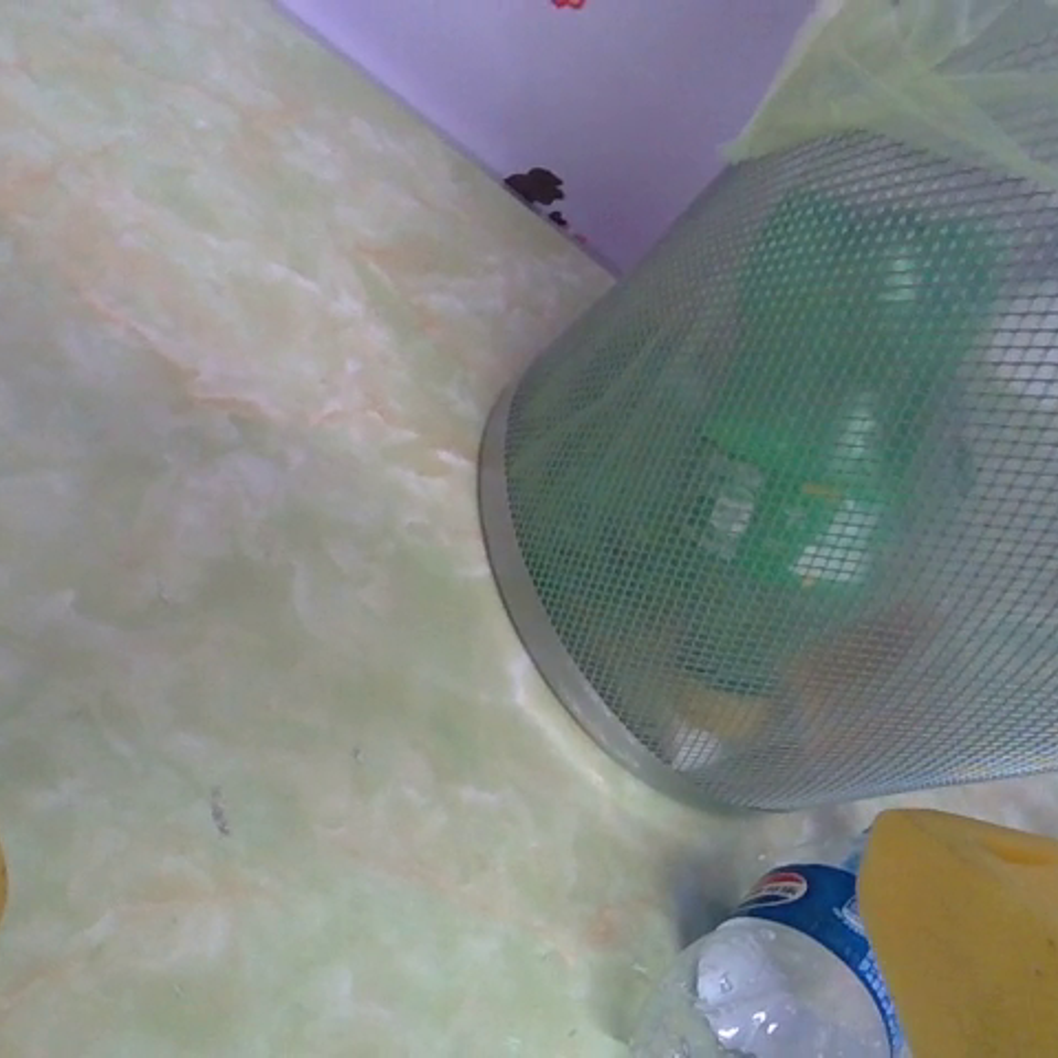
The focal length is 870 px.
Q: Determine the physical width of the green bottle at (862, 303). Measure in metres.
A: I'd put it at 0.056 meters.
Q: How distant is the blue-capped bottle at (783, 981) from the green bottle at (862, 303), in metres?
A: They're about 0.188 meters apart.
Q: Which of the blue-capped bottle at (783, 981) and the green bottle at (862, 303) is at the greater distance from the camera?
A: The blue-capped bottle is the more distant one.
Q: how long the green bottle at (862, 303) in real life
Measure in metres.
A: I'd guess 0.123 meters.
